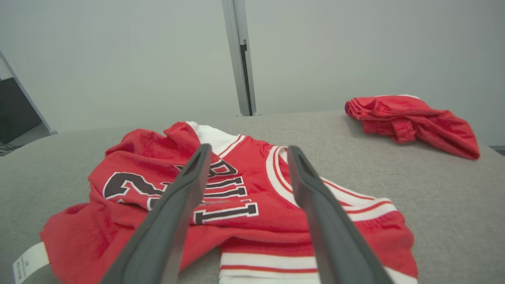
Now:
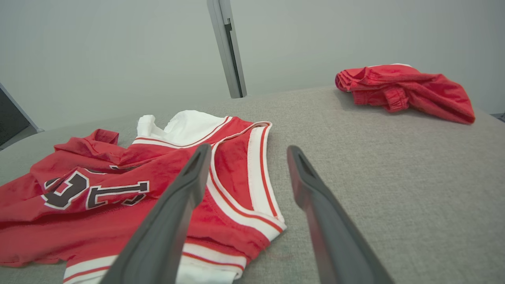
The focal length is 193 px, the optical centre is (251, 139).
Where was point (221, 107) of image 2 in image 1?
[233, 124]
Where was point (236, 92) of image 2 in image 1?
[246, 110]
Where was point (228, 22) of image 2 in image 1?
[243, 43]
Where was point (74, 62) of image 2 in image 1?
[95, 69]
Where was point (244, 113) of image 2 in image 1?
[256, 132]
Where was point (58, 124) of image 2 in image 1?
[71, 126]
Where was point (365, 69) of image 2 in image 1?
[375, 101]
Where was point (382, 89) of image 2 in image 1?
[391, 121]
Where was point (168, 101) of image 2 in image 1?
[180, 113]
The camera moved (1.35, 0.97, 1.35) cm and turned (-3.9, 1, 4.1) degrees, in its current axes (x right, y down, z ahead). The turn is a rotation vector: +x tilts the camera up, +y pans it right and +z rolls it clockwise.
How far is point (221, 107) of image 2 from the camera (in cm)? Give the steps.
Same point in image 1: (233, 124)
Lens distortion: small
Corrected for the turn = (233, 124) rotated by (3.9, -1, -4.1) degrees = (228, 112)
Shift in x = 228 - 221 = 7 px, too small to triangulate
Depth ≈ 39.1 cm
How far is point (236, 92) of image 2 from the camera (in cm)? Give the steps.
Same point in image 1: (246, 110)
Lens distortion: small
Corrected for the turn = (246, 110) rotated by (3.9, -1, -4.1) degrees = (240, 97)
Shift in y = 97 - 92 = 5 px, too small to triangulate
Depth ≈ 71.5 cm
